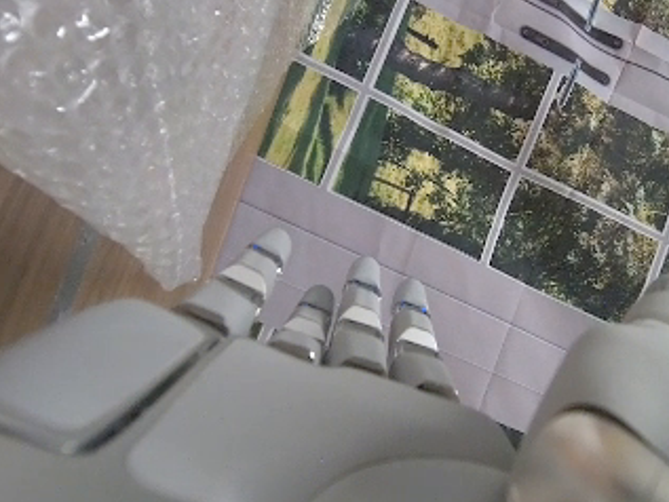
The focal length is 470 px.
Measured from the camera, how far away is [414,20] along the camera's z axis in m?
0.545

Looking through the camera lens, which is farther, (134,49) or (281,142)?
(281,142)

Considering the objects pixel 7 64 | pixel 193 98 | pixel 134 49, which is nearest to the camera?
pixel 7 64

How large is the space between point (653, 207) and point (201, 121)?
523mm

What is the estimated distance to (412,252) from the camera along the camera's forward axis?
1.739 ft

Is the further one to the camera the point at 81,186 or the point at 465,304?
the point at 465,304

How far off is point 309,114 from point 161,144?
0.366 meters

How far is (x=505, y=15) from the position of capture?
1.741 feet

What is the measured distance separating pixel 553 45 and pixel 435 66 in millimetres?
146

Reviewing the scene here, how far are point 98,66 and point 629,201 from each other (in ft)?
1.813

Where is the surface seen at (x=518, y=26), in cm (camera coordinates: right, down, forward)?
(22.0, -24.9, 52.8)

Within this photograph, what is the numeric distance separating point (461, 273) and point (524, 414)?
0.568ft

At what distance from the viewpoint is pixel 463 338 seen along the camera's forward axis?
524mm

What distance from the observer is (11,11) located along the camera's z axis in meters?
0.125

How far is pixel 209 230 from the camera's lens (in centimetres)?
48.3

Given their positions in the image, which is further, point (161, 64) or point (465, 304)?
point (465, 304)

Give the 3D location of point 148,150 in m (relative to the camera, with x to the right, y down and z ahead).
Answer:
(-0.064, -0.034, 0.189)

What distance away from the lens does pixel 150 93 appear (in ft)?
0.581

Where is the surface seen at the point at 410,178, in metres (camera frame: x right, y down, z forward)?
(0.091, -0.078, 0.537)

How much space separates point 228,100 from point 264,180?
300 mm

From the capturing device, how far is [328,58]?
54.8 centimetres

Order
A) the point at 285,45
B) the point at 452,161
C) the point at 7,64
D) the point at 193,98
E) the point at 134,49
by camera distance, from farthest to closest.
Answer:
1. the point at 452,161
2. the point at 285,45
3. the point at 193,98
4. the point at 134,49
5. the point at 7,64

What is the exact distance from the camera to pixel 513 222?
0.531 metres
